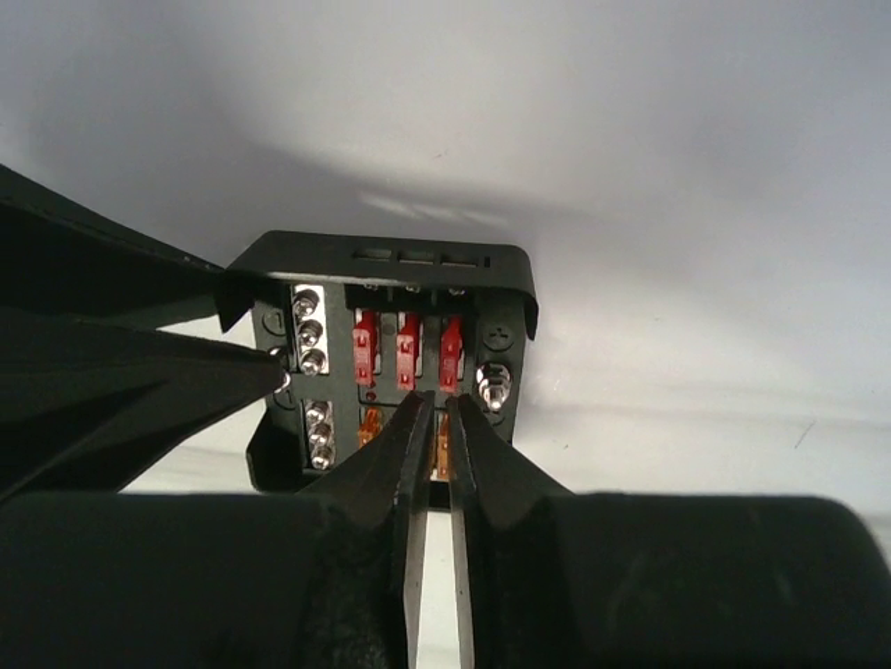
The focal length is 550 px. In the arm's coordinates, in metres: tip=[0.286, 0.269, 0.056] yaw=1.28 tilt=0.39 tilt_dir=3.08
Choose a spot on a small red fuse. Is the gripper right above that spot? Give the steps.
Small red fuse: at (366, 328)
Where the gripper would land: (435, 372)
Error right in the image ~ -0.018 m
Error up in the image ~ 0.015 m
Image right, in the arm's axes = (cos(yaw), sin(yaw)) = (cos(1.28), sin(1.28)) = (0.287, 0.958)
Image up, in the arm's axes = (-sin(yaw), cos(yaw)) = (-0.958, 0.287)
Move = error right * image right + error up * image up = -0.018 * (0.287, 0.958) + 0.015 * (-0.958, 0.287) = (-0.020, -0.013) m
New position = tip + move = (0.286, 0.269) + (-0.020, -0.013) = (0.266, 0.256) m
Length of the move = sqrt((-0.020)**2 + (-0.013)**2) = 0.024 m
Lined up (within 0.02 m)? 0.024 >= 0.02, so no
